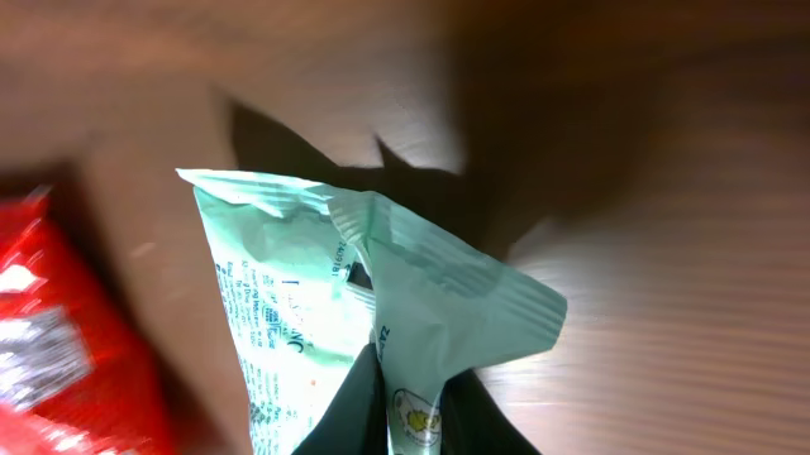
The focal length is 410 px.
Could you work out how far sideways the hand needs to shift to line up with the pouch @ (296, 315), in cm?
2.4 to the left

